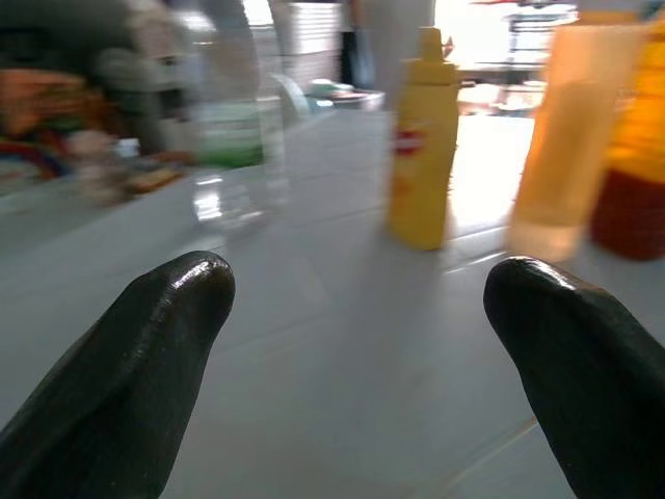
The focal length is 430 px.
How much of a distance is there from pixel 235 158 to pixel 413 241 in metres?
0.153

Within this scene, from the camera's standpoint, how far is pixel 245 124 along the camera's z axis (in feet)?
1.054

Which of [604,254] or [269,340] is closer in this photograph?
[269,340]

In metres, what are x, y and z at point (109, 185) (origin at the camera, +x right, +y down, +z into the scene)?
(-0.562, -0.162, 1.059)

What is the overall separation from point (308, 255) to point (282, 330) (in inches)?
3.47

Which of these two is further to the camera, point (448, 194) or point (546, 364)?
point (448, 194)

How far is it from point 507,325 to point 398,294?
183mm

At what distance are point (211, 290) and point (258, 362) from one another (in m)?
0.141

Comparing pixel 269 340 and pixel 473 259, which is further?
pixel 473 259

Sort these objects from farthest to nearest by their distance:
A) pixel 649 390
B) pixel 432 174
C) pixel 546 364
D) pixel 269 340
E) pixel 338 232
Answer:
pixel 338 232 > pixel 432 174 > pixel 269 340 > pixel 546 364 > pixel 649 390

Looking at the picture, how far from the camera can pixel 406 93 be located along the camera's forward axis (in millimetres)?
300

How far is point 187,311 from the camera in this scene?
7.8cm

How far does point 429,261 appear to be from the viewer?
313 millimetres

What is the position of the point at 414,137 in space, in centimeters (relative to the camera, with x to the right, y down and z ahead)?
(5.7, -8.0, 30.3)

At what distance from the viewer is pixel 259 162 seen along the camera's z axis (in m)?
0.339

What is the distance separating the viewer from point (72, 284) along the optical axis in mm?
284

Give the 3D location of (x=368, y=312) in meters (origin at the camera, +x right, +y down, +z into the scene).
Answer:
(0.021, 0.038, 0.259)

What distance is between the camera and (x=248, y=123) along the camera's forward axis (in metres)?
0.322

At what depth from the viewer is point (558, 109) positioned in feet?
0.900

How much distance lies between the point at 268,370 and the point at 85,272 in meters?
0.169

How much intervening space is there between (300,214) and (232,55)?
144mm

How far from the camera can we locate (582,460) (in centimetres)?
7.0

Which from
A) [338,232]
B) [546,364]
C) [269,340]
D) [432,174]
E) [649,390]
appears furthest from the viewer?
[338,232]
